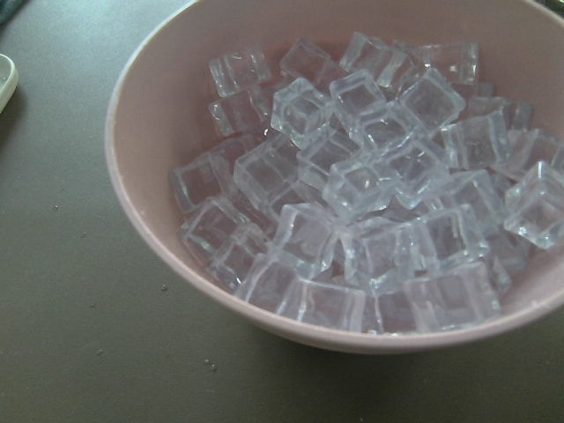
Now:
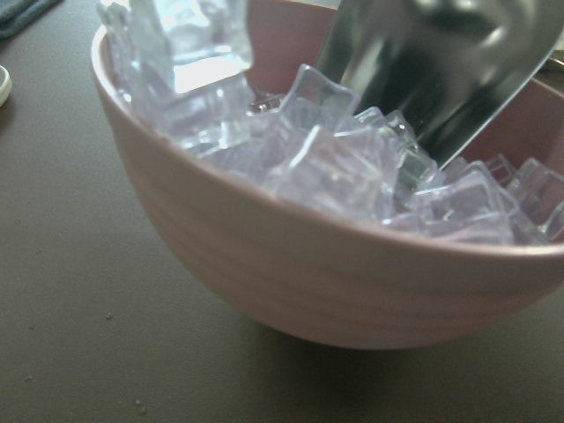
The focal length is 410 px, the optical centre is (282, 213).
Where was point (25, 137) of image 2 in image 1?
[43, 124]
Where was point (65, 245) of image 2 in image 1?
[107, 226]
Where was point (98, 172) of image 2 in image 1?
hidden
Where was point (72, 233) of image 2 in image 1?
[112, 214]
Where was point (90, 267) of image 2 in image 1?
[136, 244]
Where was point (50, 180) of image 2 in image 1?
[78, 165]
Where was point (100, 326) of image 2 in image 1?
[158, 297]
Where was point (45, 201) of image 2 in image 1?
[78, 186]
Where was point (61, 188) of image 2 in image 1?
[90, 172]
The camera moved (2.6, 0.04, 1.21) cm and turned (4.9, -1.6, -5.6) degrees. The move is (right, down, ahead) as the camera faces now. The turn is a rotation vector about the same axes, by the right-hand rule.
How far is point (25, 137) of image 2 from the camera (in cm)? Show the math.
In image 1: (43, 124)
Lens distortion: small
With the camera's turn undone = (43, 124) rotated by (-4.9, 1.6, 5.6) degrees = (70, 140)
Parallax in x = 70 - 25 = 45 px
Pixels from centre = 70 - 282 = -212 px
Depth = (focal length * move right - pixels from centre * move ahead) / parallax = (410 * 2.6 - (-212) * 1.21) / 45 = (1066 - (-256.52)) / 45 = 1322.52 / 45 = 29.4 cm
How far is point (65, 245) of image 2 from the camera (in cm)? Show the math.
In image 1: (107, 226)
Lens distortion: small
With the camera's turn undone = (107, 226) rotated by (-4.9, 1.6, 5.6) degrees = (117, 244)
Parallax in x = 117 - 65 = 52 px
Pixels from centre = 117 - 282 = -165 px
Depth = (focal length * move right - pixels from centre * move ahead) / parallax = (410 * 2.6 - (-165) * 1.21) / 52 = (1066 - (-199.65)) / 52 = 1265.65 / 52 = 24.3 cm
